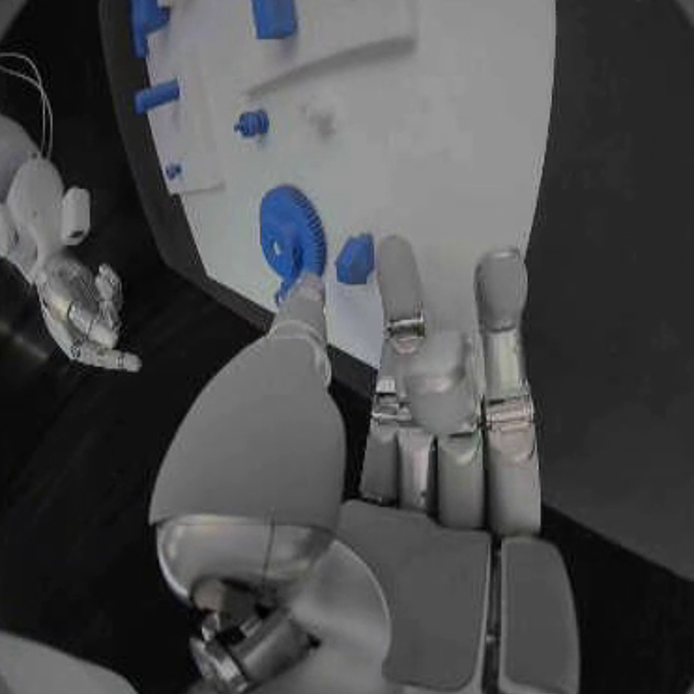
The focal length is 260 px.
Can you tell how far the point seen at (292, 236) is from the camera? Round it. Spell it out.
Fifteen centimetres

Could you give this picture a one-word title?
Reaching

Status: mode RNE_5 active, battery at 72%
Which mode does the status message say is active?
RNE_5

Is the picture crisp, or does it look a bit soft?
A bit soft and grainy

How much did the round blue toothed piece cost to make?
The photo can't tell me that

